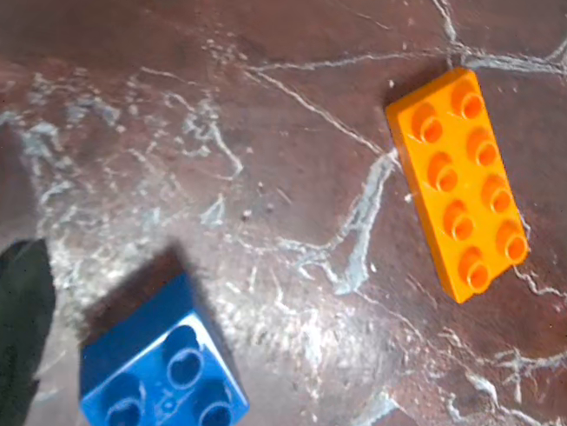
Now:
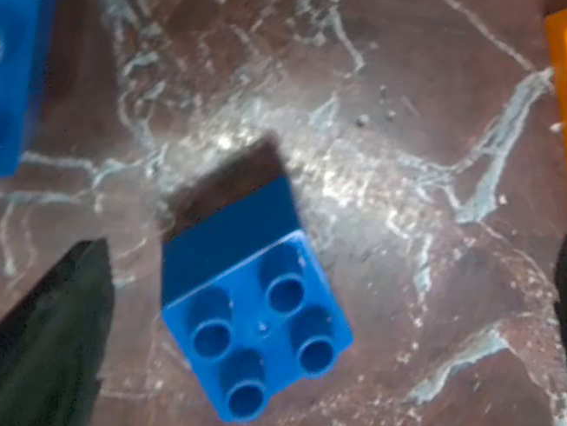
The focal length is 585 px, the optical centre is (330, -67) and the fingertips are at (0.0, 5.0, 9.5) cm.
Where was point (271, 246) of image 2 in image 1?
[172, 330]
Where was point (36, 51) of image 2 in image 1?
out of view
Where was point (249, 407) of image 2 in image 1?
out of view
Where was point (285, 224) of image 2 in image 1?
[183, 310]
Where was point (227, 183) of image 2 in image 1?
[135, 288]
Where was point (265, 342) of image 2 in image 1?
[172, 419]
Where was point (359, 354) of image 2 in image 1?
out of view
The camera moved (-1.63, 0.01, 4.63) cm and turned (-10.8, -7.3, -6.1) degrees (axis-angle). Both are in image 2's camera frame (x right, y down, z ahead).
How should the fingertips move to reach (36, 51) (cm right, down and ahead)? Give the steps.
In image 1: out of view, so can't triangulate
Depth by eye ≈ 10.4 cm
Right of the camera = (x - centre x) * depth / focal length = (36 - 330) * 10.4 / 585 = -5.2 cm
Down from the camera = (y - centre y) * depth / focal length = (51 - (-67)) * 10.4 / 585 = 2.1 cm
Offset = (right, down, depth) - fingertips = (-5.2, 2.1, 10.4) - (0.0, 5.0, 9.5) = (-5.2, -2.9, 0.9) cm
Would closing now pinch that exact spot? no
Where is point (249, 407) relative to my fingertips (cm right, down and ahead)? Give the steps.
In image 1: out of view, so can't triangulate
Depth by eye ≈ 12.0 cm
Right of the camera ≈ -1.7 cm
Down from the camera ≈ 9.1 cm
Offset = (right, down, depth) - fingertips = (-1.7, 9.1, 12.0) - (0.0, 5.0, 9.5) = (-1.7, 4.1, 2.5) cm
Would closing now pinch that exact spot? no
